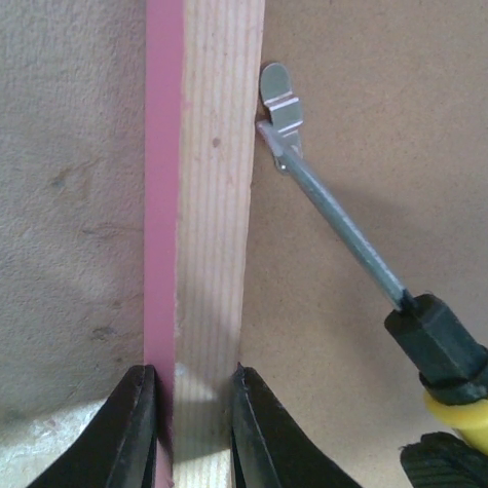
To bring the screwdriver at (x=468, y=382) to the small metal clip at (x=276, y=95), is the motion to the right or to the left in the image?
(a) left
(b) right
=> a
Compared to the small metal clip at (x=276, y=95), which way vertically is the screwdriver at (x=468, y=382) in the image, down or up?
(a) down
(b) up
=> a
